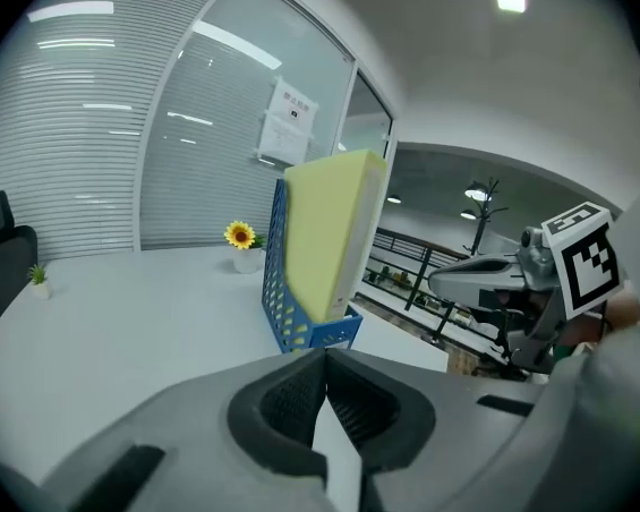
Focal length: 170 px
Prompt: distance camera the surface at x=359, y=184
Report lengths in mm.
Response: 168 millimeters.

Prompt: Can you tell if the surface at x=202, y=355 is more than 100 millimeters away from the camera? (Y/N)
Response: Y.

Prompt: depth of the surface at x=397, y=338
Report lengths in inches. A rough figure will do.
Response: 16 inches.

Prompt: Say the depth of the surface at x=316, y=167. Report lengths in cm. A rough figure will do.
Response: 23 centimeters.

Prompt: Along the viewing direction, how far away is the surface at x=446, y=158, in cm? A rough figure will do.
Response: 376 centimeters.

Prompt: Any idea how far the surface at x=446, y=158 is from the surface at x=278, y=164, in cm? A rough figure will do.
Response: 523 centimeters.

